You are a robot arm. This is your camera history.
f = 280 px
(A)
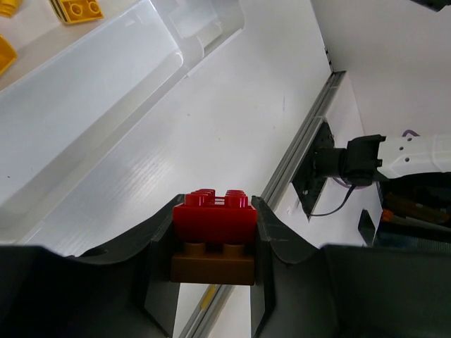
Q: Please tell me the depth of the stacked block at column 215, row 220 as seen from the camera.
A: 0.107 m.
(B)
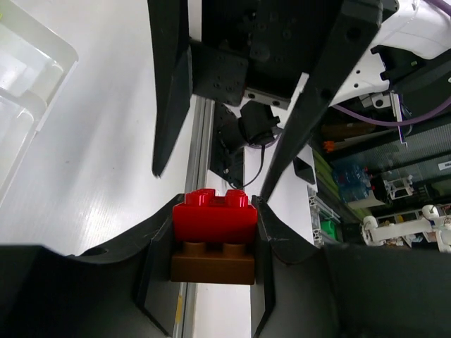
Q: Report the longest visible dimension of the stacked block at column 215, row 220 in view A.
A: 0.033 m.
